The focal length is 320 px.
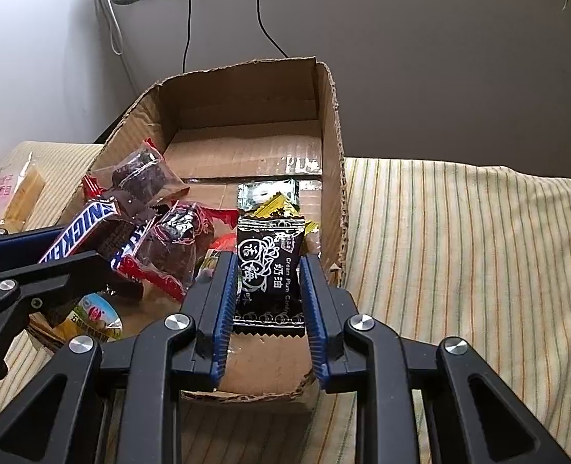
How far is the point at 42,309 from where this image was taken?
0.305 ft

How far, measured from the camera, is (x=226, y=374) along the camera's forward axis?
15.9cm

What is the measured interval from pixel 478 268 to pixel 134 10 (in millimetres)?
682

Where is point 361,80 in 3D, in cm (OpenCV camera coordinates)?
(13.3, -25.3, 48.2)

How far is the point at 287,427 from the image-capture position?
14.3 centimetres

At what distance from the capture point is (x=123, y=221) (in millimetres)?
134

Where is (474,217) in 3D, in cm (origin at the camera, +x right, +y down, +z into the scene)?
(13.7, -0.5, 20.0)

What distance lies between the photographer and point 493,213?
0.650 ft

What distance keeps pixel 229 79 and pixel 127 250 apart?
183 millimetres

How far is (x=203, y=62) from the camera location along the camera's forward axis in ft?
1.71

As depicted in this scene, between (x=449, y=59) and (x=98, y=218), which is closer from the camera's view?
(x=98, y=218)

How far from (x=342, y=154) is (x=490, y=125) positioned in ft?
1.59

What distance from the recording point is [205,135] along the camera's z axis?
0.963ft

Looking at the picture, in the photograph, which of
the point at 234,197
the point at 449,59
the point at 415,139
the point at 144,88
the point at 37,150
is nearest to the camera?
the point at 234,197

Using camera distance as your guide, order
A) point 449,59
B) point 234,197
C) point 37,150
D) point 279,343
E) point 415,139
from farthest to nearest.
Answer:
1. point 415,139
2. point 449,59
3. point 37,150
4. point 234,197
5. point 279,343

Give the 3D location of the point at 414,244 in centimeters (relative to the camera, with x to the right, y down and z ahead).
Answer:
(8.6, 1.1, 19.8)

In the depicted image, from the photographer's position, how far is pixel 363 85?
490 millimetres

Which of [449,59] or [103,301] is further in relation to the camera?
[449,59]

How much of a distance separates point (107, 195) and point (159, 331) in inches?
6.07

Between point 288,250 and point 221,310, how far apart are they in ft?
0.14

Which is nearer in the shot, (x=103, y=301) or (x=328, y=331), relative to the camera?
(x=328, y=331)

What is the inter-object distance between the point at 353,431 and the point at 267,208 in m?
0.16

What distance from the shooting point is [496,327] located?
0.504ft
